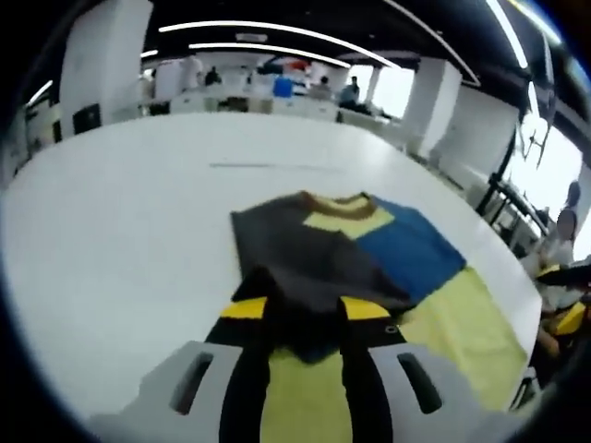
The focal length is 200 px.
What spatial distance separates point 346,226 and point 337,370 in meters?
0.176

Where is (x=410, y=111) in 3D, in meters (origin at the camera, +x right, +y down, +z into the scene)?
(2.497, -2.455, 3.567)

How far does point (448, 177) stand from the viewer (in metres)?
3.515

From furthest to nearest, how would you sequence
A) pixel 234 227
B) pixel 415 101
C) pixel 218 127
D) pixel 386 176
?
pixel 415 101
pixel 218 127
pixel 386 176
pixel 234 227

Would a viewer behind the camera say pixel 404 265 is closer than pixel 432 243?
Yes

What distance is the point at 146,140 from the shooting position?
392 millimetres

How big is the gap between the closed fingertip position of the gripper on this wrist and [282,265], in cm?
5.7

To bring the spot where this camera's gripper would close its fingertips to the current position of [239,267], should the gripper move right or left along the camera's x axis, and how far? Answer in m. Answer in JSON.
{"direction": "left", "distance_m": 0.056}

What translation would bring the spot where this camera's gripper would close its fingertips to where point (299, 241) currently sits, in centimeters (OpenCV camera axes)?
(-0.1, -2.4, 8.7)

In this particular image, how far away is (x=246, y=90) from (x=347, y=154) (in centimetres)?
202.2

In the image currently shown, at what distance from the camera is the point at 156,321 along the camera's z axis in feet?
0.349

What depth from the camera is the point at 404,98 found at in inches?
154.46

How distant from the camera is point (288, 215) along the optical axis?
0.243 m

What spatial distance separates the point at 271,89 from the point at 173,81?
1.156 metres

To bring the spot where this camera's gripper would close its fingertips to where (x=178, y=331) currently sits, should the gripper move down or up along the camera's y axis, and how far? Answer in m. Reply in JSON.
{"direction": "down", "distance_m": 0.037}

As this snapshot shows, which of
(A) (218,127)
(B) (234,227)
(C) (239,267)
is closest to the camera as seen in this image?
(C) (239,267)

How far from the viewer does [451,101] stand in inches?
109.05

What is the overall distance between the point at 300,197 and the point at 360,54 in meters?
6.635

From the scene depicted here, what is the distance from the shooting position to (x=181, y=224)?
0.197 meters

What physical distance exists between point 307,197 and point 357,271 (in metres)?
0.137

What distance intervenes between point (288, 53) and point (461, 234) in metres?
7.157

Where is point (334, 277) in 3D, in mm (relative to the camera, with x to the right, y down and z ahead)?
(29, 56, 173)

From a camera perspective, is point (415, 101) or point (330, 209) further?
point (415, 101)

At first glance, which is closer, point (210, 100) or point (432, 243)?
point (432, 243)

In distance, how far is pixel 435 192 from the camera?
18.58 inches

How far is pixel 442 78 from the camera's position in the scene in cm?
244.9

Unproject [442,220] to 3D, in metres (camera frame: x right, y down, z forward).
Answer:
(0.300, 0.007, 0.343)
